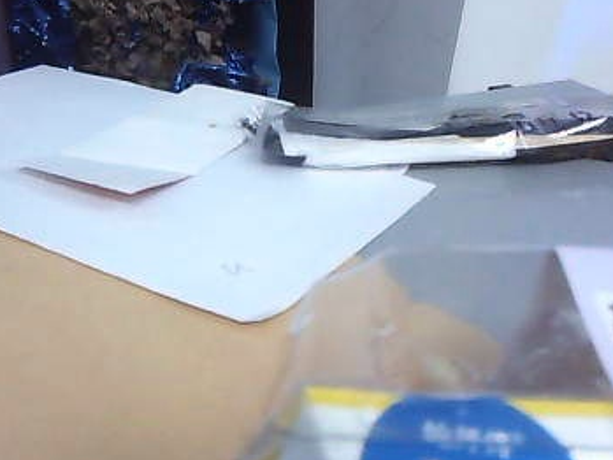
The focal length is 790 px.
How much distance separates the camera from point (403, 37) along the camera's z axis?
61.9cm

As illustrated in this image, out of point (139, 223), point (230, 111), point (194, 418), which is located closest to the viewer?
point (194, 418)

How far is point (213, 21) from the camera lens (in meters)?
0.510

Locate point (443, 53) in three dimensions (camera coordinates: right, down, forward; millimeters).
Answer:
(99, -128, 587)

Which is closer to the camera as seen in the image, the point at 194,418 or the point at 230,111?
the point at 194,418

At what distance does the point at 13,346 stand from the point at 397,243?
13.7cm

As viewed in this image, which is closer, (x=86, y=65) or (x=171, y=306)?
(x=171, y=306)

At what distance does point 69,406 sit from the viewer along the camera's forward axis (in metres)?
0.194

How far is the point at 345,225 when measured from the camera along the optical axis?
11.49 inches

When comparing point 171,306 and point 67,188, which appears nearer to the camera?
point 171,306

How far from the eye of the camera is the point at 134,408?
0.196m

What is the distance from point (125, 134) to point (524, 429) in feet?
0.883

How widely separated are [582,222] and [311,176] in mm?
106

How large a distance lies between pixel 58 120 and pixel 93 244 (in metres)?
0.113

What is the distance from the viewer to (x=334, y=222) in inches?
11.50

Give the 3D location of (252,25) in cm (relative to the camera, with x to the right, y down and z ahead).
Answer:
(-3.6, -13.6, 52.9)

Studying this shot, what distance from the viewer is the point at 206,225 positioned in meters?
0.279

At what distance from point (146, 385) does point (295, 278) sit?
0.225 ft

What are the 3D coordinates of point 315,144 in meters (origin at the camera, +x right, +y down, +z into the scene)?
(0.004, -0.036, 0.340)

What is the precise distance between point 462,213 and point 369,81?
0.367 m

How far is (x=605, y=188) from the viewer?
1.139ft

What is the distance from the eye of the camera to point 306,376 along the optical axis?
0.704 ft

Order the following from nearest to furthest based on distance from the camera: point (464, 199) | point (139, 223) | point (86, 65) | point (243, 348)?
point (243, 348) < point (139, 223) < point (464, 199) < point (86, 65)
